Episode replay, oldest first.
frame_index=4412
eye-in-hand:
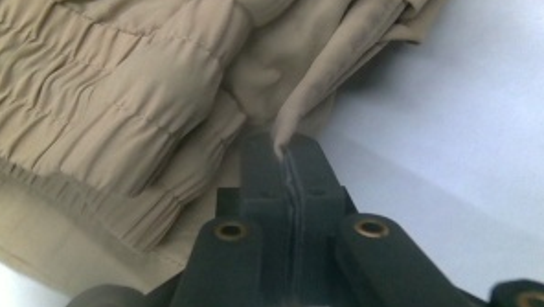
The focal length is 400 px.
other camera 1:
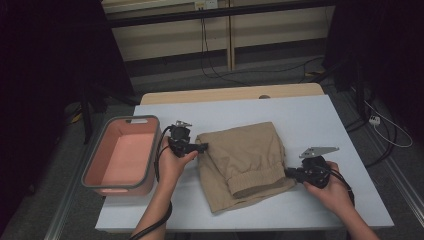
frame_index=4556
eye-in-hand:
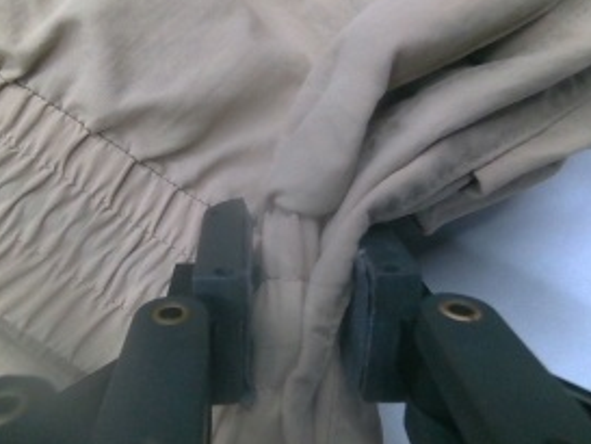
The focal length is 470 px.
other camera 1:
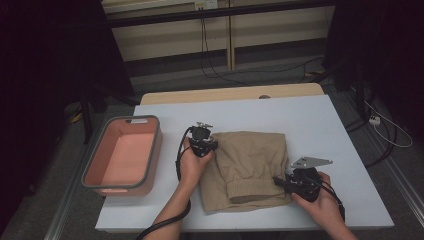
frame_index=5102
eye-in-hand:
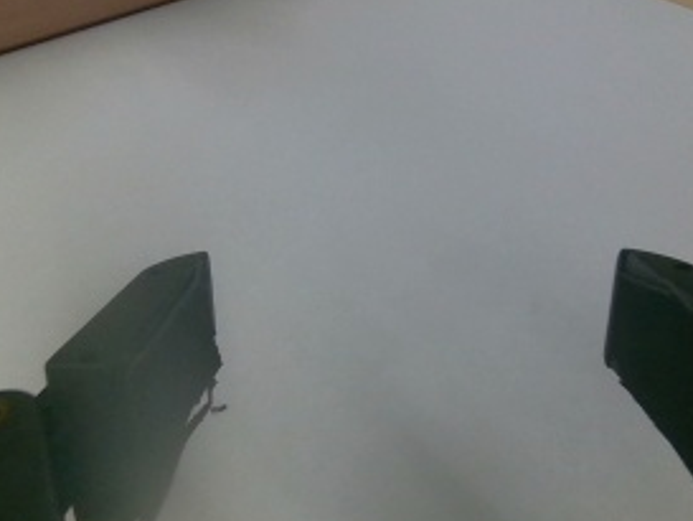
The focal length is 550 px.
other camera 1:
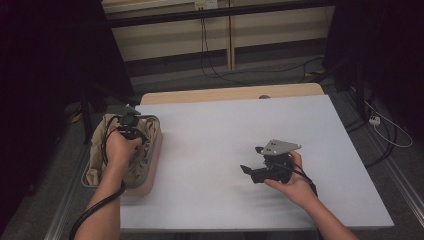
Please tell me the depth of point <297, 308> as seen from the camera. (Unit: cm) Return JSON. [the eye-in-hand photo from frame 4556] {"value_cm": 8.9}
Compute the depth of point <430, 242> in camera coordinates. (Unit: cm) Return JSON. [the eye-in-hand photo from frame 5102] {"value_cm": 20.5}
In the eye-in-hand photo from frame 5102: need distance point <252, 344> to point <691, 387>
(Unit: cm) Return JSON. {"value_cm": 12.8}
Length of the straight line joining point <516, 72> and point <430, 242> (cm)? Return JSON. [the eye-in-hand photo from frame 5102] {"value_cm": 13.2}
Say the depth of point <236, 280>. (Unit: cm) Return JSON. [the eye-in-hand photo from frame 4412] {"value_cm": 6.0}
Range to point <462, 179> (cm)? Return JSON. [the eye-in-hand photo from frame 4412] {"value_cm": 12.2}
